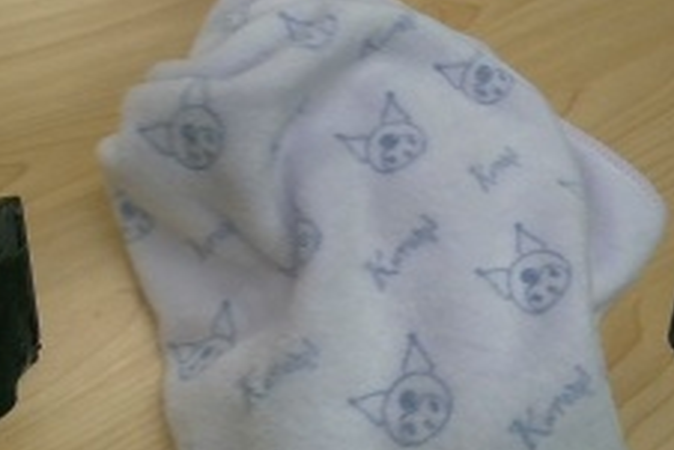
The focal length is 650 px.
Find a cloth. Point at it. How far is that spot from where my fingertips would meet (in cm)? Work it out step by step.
Where the fingertips would meet: at (341, 251), depth ≈ 11.4 cm
Cloth: at (401, 299), depth ≈ 18.7 cm
Forward = object depth − fingertip depth = 18.7 − 11.4 = 7.3 cm
Right of the fingertips ≈ 2.3 cm
Down from the fingertips ≈ 1.9 cm
Straight-line distance = √(forward² + right² + down²) = √(7.3² + 2.3² + 1.9²) = 7.9 cm
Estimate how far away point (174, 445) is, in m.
0.212
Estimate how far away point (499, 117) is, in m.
0.223
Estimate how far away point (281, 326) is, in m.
0.185
